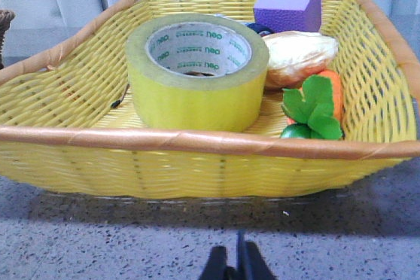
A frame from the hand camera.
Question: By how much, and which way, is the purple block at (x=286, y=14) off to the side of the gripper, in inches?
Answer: right: 2.3

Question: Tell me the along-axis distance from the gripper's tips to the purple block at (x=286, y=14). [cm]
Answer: 33.7

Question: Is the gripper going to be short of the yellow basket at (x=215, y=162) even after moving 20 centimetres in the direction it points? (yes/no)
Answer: No.

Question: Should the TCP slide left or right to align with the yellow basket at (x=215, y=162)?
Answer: left

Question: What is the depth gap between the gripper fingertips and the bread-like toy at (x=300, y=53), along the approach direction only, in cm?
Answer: 23.8

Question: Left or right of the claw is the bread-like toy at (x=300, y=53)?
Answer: right

